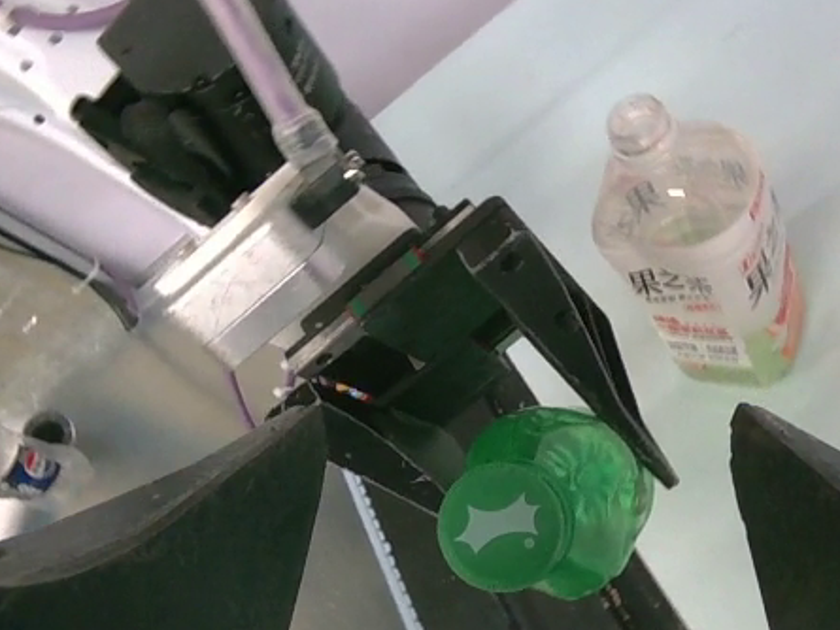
### From where this photo was taken, how far away is the green cap, in centimetres? Roughly is fine.
17 cm.

### How far off is the green bottle from the hand's fingertips, in centimetres? Roughly is fine.
3 cm.

